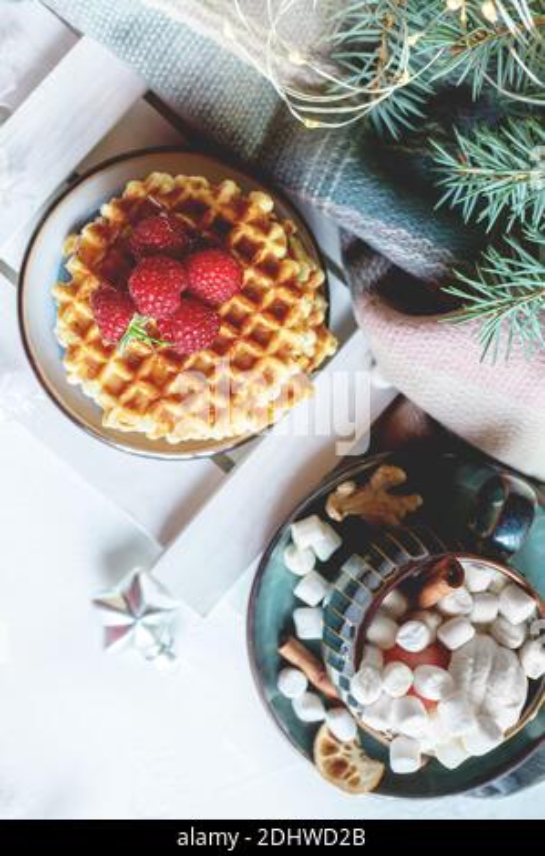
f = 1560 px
What's the z-distance of the silver star ornament from the camera?
(1) 25.6 inches (2) 13.4 inches

(1) 25.6 inches

Find the depth of the waffle located at (246,319).
(1) 23.3 inches (2) 40.5 inches (3) 13.4 inches

(1) 23.3 inches

So is the raspberry located at (190,326) further from the camera than 50 inches, would you say?
(1) Yes (2) No

(2) No

Give me the range from the camera to the cinnamon stick located at (308,665).
(1) 7.6 inches (2) 13.8 inches (3) 25.0 inches (4) 4.2 inches

(3) 25.0 inches

Let me know the depth of the point at (55,452).
(1) 25.4 inches (2) 100.4 inches (3) 50.5 inches (4) 12.8 inches

(1) 25.4 inches

